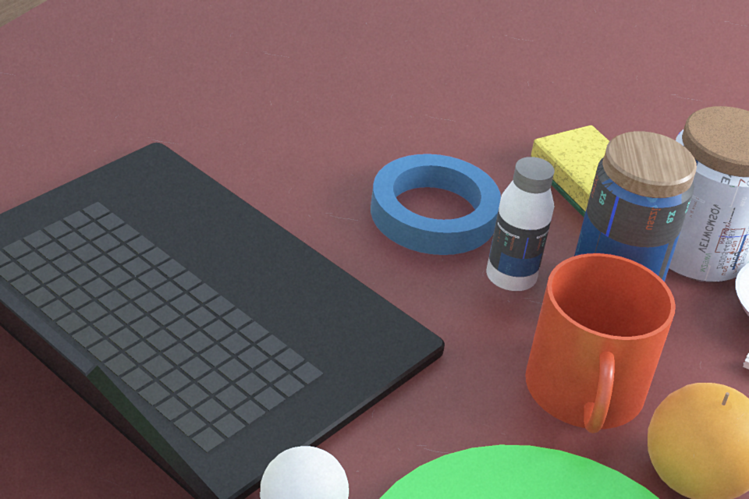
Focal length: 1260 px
1. The laptop @ (197, 320) is less than 200 cm from camera, true?
yes
2. what is distance of the bottle @ (522, 226) to the camera
(in centimetres)
98.1 cm
3. Of the two, pixel (1, 37) and pixel (119, 341), which is closest to the camera?
pixel (119, 341)
4. The mug @ (594, 357) is how far from the camera? (in centimetres)
87.0 cm
5. Need depth of pixel (154, 393) from the camera. (in centimetres)
88.2 cm
6. Give me the range from the camera to pixel (182, 440). (in centimetres)
85.3 cm
